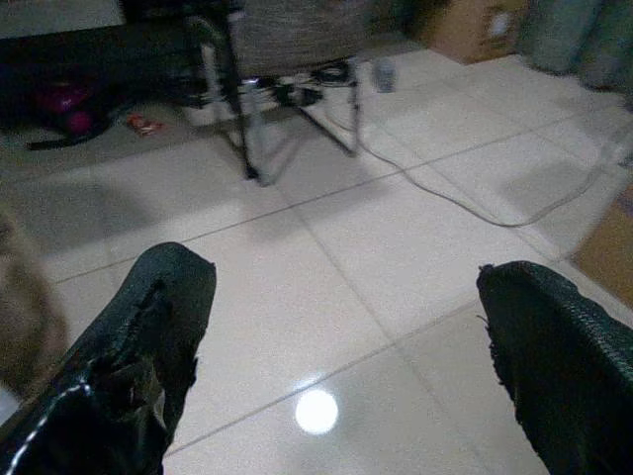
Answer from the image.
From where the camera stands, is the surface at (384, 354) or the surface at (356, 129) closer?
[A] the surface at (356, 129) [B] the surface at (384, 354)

[B]

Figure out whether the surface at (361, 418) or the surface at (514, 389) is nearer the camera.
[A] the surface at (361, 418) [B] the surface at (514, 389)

[B]

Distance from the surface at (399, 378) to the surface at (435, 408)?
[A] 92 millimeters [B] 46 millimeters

[A]

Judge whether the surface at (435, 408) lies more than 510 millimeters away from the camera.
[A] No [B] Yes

[B]

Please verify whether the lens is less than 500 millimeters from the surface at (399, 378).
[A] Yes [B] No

[B]

